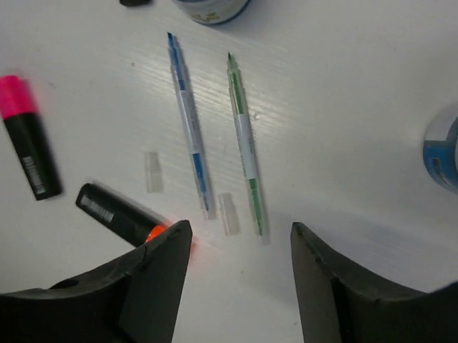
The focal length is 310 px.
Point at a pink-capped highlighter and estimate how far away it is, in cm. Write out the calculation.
Position in the image: (9, 89)
Opposite edges: (4, 76), (51, 197)
Size in pixels = sqrt((51 - 4)**2 + (197 - 76)**2) = 130 px
Real size ~ 10.4 cm
Distance from the camera = focal length * real size / size in pixels = 310 * 10.4 / 130 = 24.8 cm
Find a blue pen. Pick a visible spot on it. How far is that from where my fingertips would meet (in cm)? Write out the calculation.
Where the fingertips would meet: at (239, 229), depth ~ 14.9 cm
Blue pen: at (179, 72), depth ~ 23.6 cm
Ahead = object depth - fingertip depth = 23.6 - 14.9 = 8.7 cm
Right of the fingertips ~ -4.9 cm
Down from the fingertips ~ -10.8 cm
Distance = sqrt(ahead**2 + right**2 + down**2) = sqrt(8.7**2 + (-4.9)**2 + (-10.8)**2) = 14.7 cm
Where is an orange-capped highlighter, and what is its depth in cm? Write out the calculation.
Position in the image: (128, 222)
Opposite edges: (111, 230), (127, 203)
Size in pixels = sqrt((127 - 111)**2 + (230 - 203)**2) = 31 px
Real size ~ 2.5 cm
Distance from the camera = focal length * real size / size in pixels = 310 * 2.5 / 31 = 25.0 cm
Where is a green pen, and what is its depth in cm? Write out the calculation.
Position in the image: (240, 107)
Opposite edges: (230, 54), (263, 243)
Size in pixels = sqrt((263 - 230)**2 + (243 - 54)**2) = 192 px
Real size ~ 14.6 cm
Distance from the camera = focal length * real size / size in pixels = 310 * 14.6 / 192 = 23.6 cm
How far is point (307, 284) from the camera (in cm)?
9.7
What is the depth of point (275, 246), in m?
0.246
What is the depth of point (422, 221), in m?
0.222
